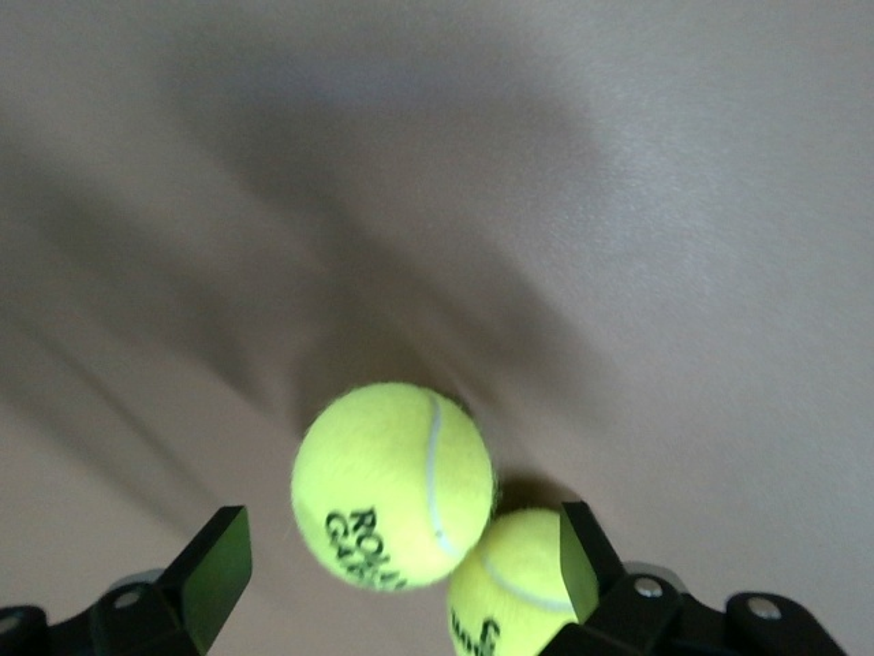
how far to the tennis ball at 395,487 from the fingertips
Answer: 2.4 cm
